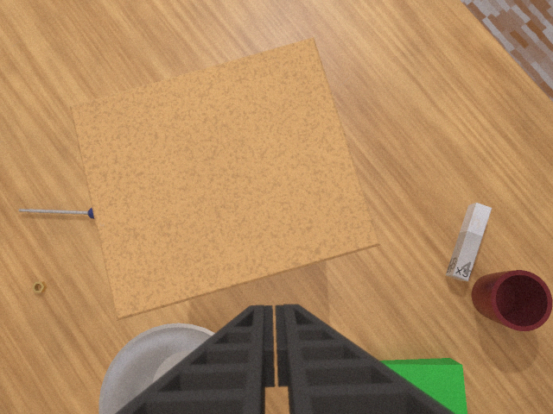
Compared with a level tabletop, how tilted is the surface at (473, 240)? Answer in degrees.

0 deg

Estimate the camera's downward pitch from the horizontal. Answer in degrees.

82 deg

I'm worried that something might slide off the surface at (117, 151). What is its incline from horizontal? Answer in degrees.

0 deg

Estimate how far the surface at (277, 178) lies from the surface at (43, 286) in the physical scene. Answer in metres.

0.316 m

